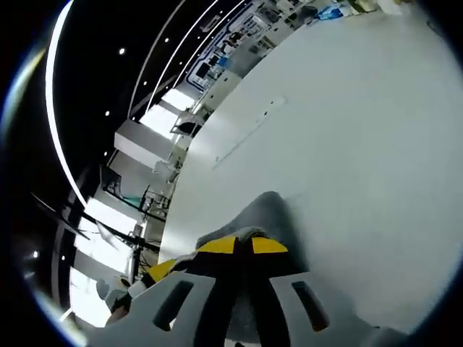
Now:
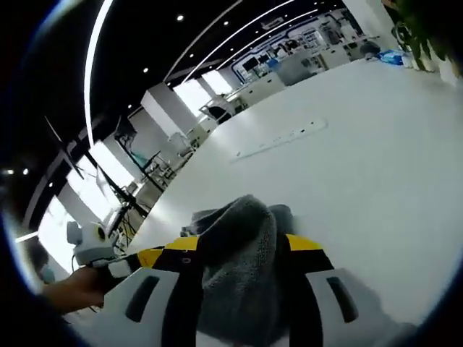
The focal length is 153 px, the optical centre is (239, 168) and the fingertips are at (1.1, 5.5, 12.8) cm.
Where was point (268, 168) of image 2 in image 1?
[247, 160]
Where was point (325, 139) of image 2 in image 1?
[289, 112]
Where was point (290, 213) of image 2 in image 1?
[279, 196]
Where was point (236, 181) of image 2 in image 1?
[223, 185]
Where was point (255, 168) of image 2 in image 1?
[235, 165]
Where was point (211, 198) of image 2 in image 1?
[209, 212]
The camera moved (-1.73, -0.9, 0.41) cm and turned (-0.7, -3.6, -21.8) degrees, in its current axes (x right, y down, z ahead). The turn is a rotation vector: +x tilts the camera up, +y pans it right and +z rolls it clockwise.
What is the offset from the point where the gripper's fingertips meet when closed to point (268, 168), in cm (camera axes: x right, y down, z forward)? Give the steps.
In image 1: (247, 160)
Lens distortion: small
Without the rotation = (247, 160) rotated by (0.7, 3.6, 21.8) degrees = (259, 163)
Parallax in x = 259 - 268 = -9 px, too small to triangulate
Depth: about 30.6 cm
Right of the camera = (x - centre x) * depth / focal length = (268 - 239) * 30.6 / 153 = 5.8 cm
Down from the camera = (y - centre y) * depth / focal length = (168 - 168) * 30.6 / 153 = 0.0 cm
From the fingertips = (right, down, depth) - fingertips = (5.8, 0.0, 30.6) - (1.1, 5.5, 12.8) = (4.7, -5.5, 17.8) cm
Between the fingers? no
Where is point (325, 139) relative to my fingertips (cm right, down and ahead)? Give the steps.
In image 1: (289, 112)
Lens distortion: too large to triangulate
Depth: about 25.4 cm
Right of the camera: about 16.4 cm
Down from the camera: about -5.6 cm
From the fingertips = (right, down, depth) - fingertips = (16.4, -5.6, 25.4) - (1.1, 5.5, 12.8) = (15.3, -11.1, 12.6) cm
Between the fingers? no
